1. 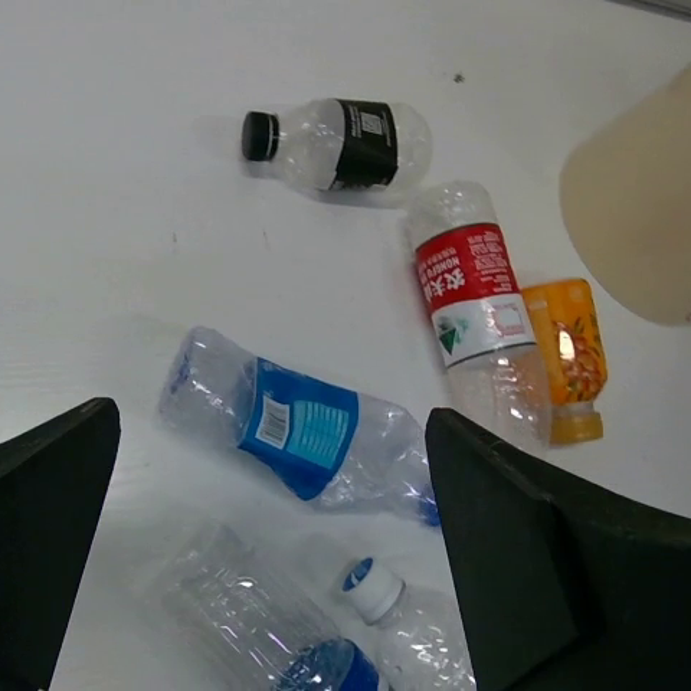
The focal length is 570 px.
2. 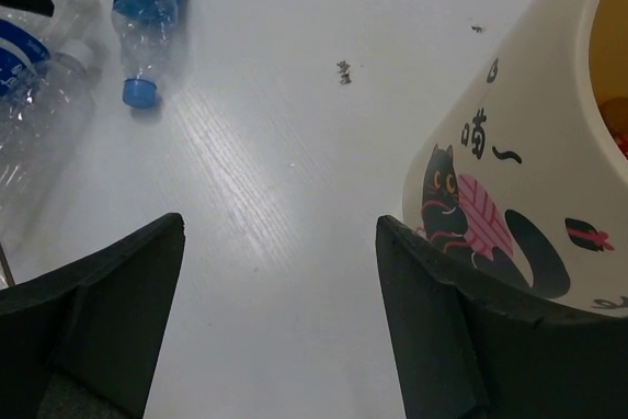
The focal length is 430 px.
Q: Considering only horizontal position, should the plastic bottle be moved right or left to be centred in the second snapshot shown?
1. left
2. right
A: 2. right
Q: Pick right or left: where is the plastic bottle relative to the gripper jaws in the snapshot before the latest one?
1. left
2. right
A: 2. right
